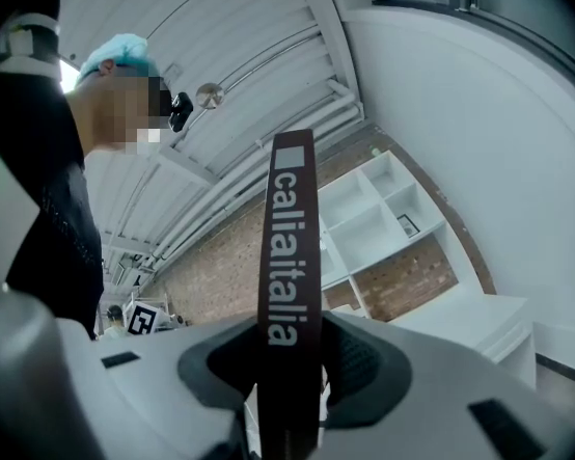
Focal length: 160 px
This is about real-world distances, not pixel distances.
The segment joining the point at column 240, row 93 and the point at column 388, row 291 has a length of 2117 mm.
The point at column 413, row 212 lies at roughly 991 mm from the camera.
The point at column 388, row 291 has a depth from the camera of 1005 mm.
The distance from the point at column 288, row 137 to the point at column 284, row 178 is 40 mm.
